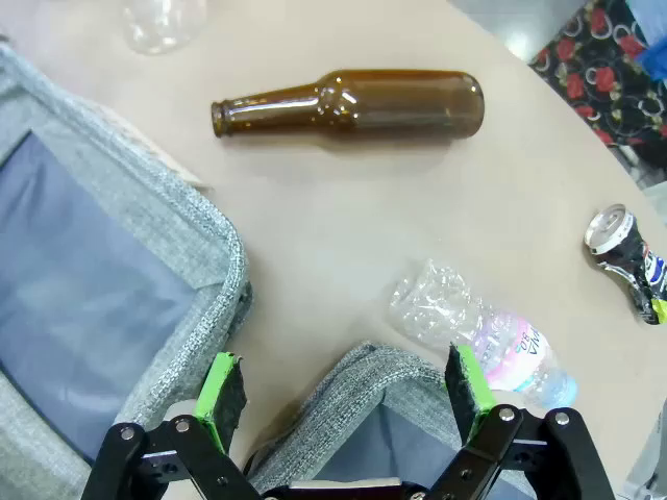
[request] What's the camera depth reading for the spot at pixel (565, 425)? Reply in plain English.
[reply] 8 centimetres or so.
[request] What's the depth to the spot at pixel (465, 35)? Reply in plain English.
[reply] Maybe 32 centimetres.
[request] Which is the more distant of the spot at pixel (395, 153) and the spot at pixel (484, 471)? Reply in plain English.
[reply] Looks like the spot at pixel (395, 153).
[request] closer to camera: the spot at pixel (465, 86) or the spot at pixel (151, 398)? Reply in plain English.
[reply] Closer: the spot at pixel (151, 398)
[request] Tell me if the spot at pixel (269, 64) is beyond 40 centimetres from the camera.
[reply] no
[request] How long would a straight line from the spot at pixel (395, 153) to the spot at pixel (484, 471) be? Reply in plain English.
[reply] ~25 centimetres
